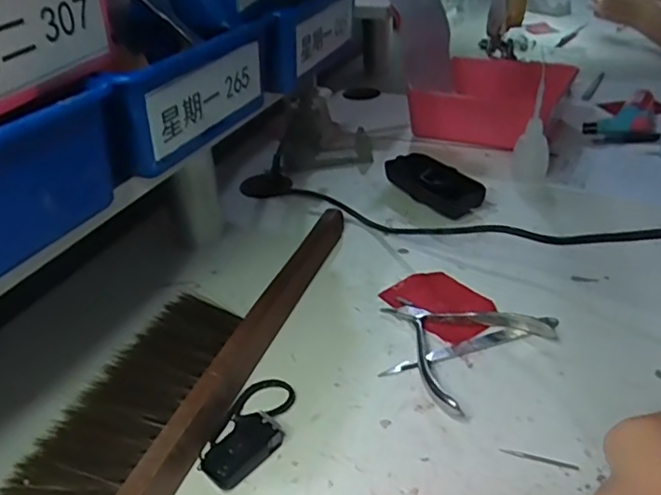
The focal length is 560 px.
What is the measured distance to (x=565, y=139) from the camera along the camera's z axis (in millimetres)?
671

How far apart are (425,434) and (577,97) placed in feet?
2.120

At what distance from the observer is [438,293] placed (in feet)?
1.464

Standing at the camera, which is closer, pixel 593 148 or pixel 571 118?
pixel 593 148

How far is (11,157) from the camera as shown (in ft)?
0.768

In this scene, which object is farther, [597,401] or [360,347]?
[360,347]

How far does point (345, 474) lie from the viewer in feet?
1.039

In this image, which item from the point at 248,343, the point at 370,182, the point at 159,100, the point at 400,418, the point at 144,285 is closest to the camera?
the point at 159,100

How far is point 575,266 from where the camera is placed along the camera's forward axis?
458 mm

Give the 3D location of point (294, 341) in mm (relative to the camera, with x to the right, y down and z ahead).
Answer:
(-26, 69, 410)

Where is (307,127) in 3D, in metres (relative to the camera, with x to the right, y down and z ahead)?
(-0.028, -0.148, 0.691)

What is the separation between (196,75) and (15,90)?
0.118 meters

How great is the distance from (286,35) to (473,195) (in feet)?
0.751

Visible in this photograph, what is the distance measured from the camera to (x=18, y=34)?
0.234 meters

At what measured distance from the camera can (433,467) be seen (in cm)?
31.6

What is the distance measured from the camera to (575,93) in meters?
0.806

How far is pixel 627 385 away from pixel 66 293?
0.421 meters

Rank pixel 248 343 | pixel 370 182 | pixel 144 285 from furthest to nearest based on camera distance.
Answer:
1. pixel 370 182
2. pixel 144 285
3. pixel 248 343

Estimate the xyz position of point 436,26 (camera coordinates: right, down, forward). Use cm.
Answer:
(14.2, -29.7, 75.3)

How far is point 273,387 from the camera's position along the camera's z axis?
1.209 feet

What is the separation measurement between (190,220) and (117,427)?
0.742ft

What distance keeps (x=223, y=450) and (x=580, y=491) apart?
19.6cm

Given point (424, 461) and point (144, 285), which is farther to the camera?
point (144, 285)
